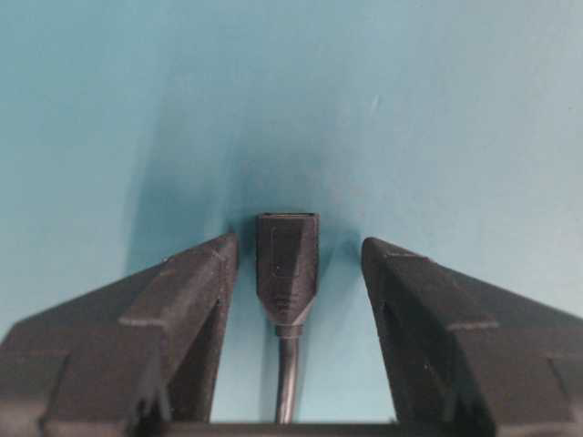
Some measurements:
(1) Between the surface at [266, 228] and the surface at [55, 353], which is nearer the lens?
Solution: the surface at [55, 353]
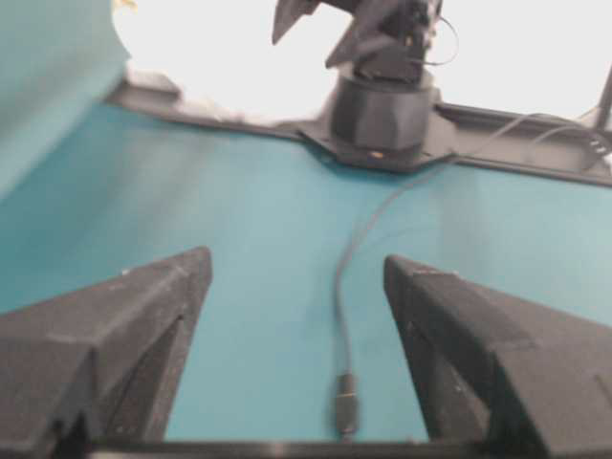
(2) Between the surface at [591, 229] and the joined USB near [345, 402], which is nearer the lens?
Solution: the joined USB near [345, 402]
